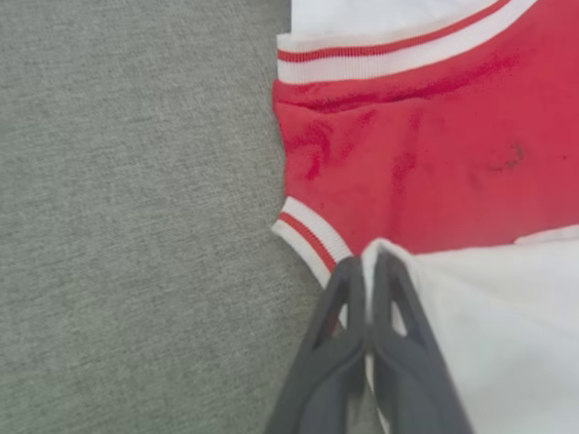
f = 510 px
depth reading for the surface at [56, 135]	19.1 centimetres
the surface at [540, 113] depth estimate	20.4 centimetres
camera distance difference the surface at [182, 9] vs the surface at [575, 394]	9.3 centimetres
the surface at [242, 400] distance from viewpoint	15.2 centimetres
